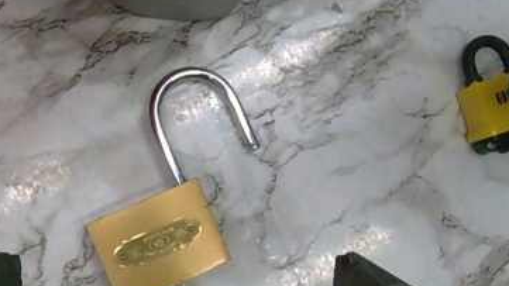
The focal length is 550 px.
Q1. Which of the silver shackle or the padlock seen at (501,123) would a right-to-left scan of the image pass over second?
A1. the silver shackle

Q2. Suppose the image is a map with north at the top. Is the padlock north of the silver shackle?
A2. no

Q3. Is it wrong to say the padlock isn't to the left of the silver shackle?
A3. no

